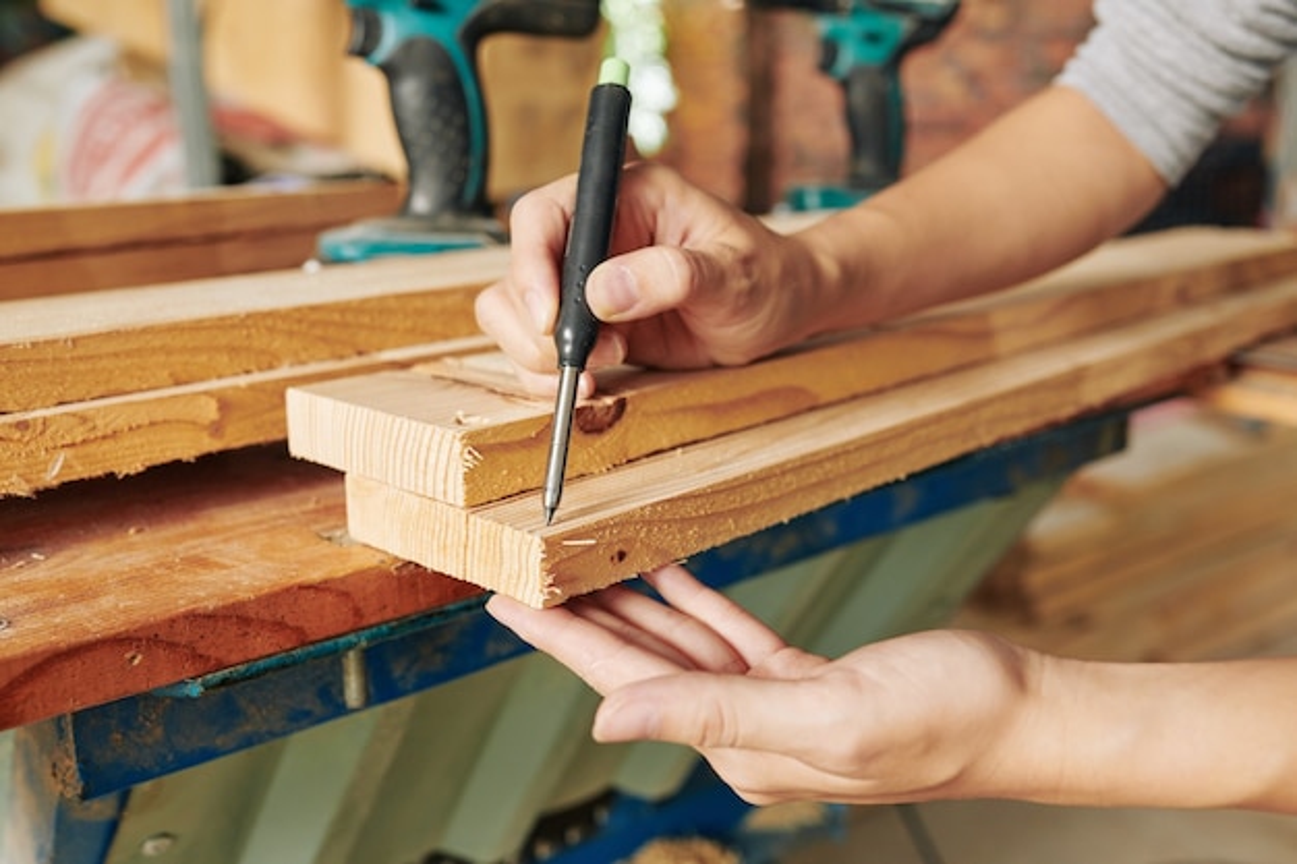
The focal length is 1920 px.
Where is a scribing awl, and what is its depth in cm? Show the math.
Location: (587, 257)
Edges: (545, 523), (616, 59)
Size in the image = √((616 - 545)² + (523 - 59)²) = 469 px
Physical size ≈ 15.0 cm
Depth = focal length × physical size / size in the image = 1920 × 15.0 / 469 = 61.4 cm
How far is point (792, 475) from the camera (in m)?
0.664
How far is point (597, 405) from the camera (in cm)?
63.8
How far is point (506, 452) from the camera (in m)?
0.608
